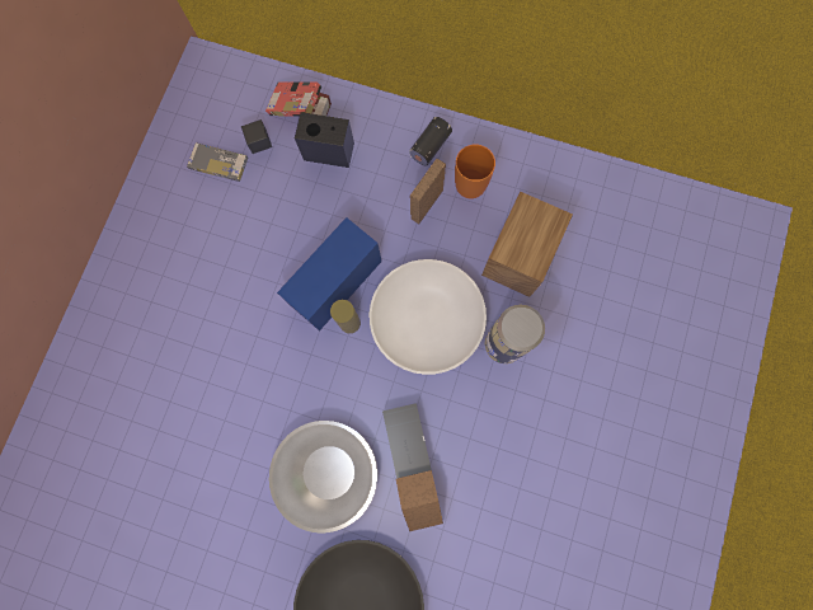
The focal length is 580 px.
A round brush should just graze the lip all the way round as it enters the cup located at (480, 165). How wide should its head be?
4.9 centimeters
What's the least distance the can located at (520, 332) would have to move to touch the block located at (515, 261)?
4.7 centimeters
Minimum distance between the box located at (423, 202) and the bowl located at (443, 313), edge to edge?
6.2 centimeters
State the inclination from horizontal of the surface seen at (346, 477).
1°
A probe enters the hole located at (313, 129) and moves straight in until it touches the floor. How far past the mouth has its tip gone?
1.7 centimeters
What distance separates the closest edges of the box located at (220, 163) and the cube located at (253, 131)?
0.8 centimeters
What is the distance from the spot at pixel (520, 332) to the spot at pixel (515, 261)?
10.9 centimeters
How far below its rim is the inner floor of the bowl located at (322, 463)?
4.7 centimeters
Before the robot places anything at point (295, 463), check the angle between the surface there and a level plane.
42°
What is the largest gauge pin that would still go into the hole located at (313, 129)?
1.9 centimeters
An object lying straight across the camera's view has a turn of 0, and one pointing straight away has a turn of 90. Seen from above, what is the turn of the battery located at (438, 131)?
55°
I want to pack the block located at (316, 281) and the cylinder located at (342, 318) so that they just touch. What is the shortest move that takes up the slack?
1.0 centimeters
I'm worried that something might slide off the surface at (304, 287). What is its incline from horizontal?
0°
